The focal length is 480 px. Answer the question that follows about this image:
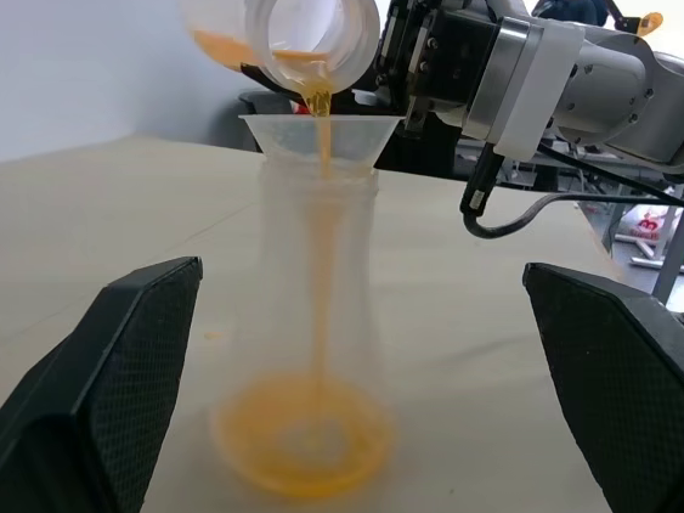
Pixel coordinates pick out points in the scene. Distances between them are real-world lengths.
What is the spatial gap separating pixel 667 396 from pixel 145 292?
0.07 m

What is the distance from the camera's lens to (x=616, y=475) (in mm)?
71

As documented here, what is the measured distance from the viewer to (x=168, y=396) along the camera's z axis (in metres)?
0.08

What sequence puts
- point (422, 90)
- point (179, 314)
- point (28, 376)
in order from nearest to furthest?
1. point (28, 376)
2. point (179, 314)
3. point (422, 90)

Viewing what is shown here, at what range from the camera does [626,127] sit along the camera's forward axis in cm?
23.6

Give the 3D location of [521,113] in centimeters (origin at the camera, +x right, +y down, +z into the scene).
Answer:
(7.3, -5.8, 19.4)

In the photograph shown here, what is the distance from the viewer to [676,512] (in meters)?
0.06

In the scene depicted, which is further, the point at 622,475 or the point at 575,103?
the point at 575,103

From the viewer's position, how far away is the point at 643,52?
226mm

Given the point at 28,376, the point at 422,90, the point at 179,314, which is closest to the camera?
the point at 28,376

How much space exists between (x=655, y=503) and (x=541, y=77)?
6.57 inches

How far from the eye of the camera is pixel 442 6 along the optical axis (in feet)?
0.61

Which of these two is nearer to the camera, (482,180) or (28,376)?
(28,376)

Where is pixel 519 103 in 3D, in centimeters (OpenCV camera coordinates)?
(7.2, -6.2, 19.3)

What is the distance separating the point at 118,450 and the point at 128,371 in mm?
10

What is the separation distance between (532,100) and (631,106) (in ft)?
0.24

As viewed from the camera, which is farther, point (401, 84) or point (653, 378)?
point (401, 84)

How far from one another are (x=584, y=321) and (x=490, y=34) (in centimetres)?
14.5

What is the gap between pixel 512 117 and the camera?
195mm

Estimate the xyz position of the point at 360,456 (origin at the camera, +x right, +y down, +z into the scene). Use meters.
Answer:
(0.009, 0.096, 0.231)

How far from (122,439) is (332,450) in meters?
0.18

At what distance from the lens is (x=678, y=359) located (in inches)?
2.49

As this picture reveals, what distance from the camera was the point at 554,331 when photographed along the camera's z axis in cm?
9.0
